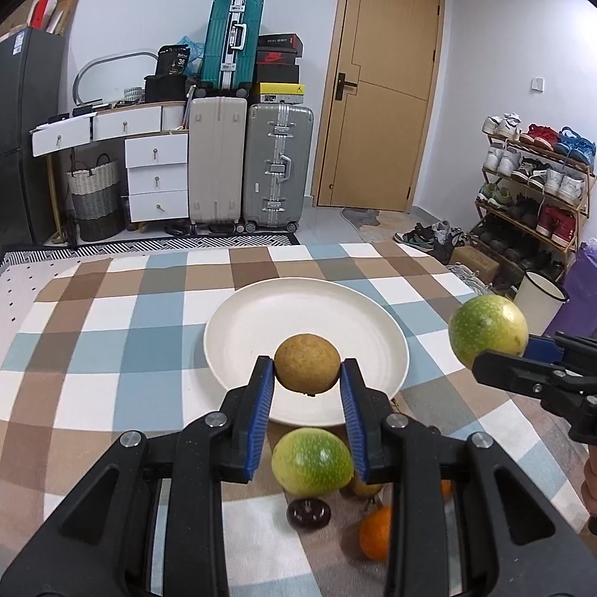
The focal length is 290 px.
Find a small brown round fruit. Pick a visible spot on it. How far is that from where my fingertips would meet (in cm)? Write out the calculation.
Where the fingertips would meet: at (306, 366), depth ≈ 13.1 cm
Small brown round fruit: at (308, 364), depth ≈ 11.2 cm
Ahead = object depth - fingertip depth = 11.2 - 13.1 = -1.9 cm
Right of the fingertips ≈ 0.1 cm
Down from the fingertips ≈ -0.6 cm
Total distance = √(ahead² + right² + down²) = √((-1.9)² + 0.1² + (-0.6)²) = 2.0 cm
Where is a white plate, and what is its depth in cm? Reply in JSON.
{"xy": [268, 311], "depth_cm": 32.2}
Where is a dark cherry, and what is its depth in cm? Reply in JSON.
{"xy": [305, 515], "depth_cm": 13.4}
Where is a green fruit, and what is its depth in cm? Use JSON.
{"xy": [313, 462], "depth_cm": 14.7}
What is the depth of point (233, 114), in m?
1.190
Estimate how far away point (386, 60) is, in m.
1.537
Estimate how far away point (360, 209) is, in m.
2.209
